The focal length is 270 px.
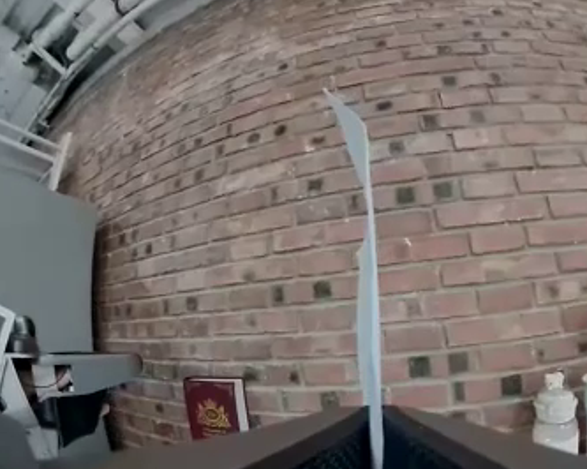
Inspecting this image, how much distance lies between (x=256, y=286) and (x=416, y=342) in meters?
0.371

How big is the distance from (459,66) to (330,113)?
0.347m

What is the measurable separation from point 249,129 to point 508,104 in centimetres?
65.6

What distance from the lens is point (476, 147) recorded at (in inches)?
18.43

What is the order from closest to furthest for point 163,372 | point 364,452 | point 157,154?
point 364,452
point 163,372
point 157,154

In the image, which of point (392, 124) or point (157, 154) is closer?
point (392, 124)

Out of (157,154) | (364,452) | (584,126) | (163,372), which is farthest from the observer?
(157,154)

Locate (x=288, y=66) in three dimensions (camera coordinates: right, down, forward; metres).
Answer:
(-0.040, -0.495, 0.762)

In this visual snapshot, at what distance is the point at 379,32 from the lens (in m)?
0.665

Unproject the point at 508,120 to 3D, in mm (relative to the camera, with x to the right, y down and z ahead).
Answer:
(448, -278, 449)

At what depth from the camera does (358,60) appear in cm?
66.2

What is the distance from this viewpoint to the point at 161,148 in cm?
91.7

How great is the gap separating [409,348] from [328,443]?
17.56 inches

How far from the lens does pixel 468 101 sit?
502 millimetres

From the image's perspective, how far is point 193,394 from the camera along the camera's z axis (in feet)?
1.888

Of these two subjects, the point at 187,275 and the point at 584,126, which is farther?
the point at 187,275

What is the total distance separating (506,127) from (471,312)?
42.0 centimetres

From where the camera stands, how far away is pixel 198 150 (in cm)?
82.1

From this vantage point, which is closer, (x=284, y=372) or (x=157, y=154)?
(x=284, y=372)

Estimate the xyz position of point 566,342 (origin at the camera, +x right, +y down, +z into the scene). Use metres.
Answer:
(0.492, 0.193, 0.292)

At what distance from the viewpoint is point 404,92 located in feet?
1.891

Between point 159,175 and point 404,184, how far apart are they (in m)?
0.755

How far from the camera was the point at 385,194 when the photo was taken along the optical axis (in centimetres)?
53.2
